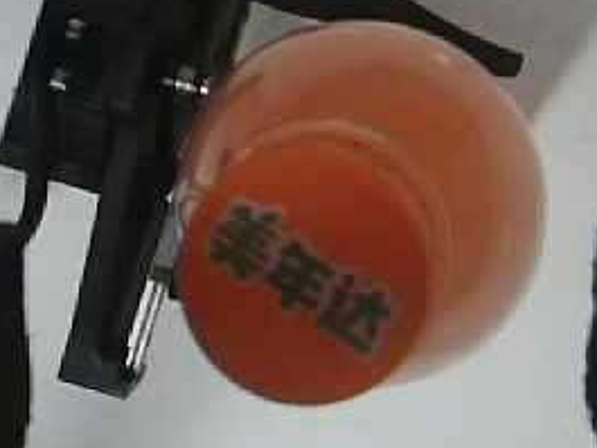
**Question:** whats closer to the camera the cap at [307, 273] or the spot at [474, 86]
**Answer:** cap at [307, 273]

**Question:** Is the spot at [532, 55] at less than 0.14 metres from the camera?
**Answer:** No.

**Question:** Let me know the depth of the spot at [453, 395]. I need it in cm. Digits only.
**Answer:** 36.2

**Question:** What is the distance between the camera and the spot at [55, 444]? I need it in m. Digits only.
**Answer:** 0.392

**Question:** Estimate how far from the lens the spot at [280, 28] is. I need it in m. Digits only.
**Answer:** 0.347

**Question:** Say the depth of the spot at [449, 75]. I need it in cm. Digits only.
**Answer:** 16.9

